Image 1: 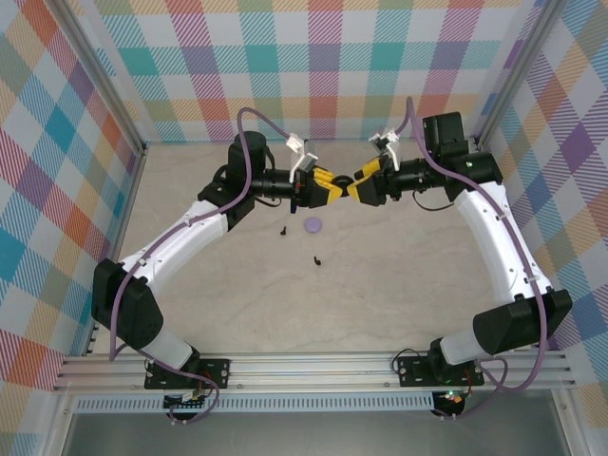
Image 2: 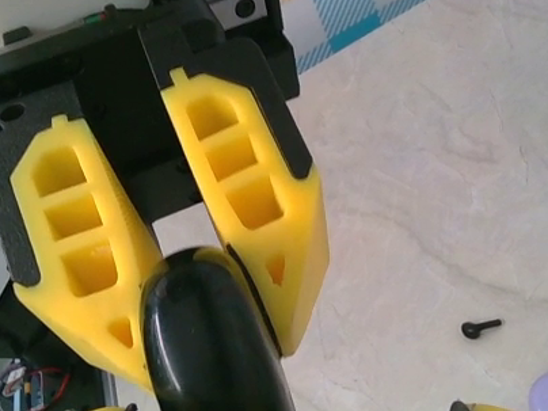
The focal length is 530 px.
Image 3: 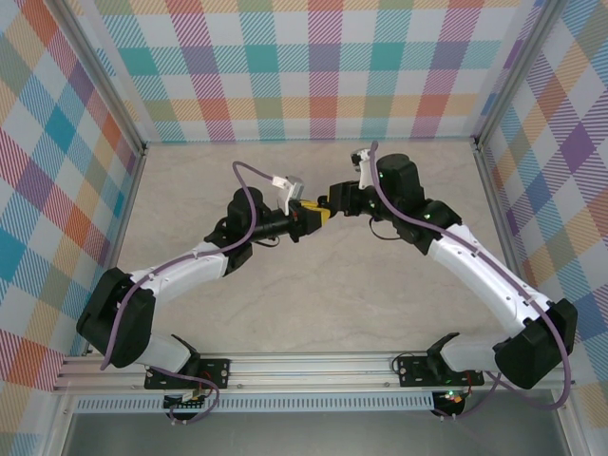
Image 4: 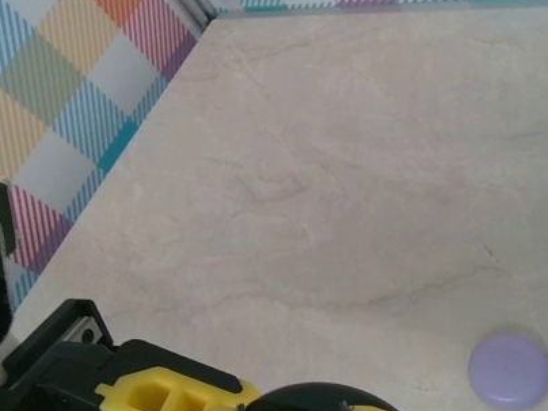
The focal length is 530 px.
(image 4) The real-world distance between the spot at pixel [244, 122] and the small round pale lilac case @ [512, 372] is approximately 41.1 cm.
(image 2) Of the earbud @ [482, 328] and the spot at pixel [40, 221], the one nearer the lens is the spot at pixel [40, 221].
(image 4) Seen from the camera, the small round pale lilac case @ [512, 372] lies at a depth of 32.8 cm.
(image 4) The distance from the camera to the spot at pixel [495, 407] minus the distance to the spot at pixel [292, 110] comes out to -26.6 cm.
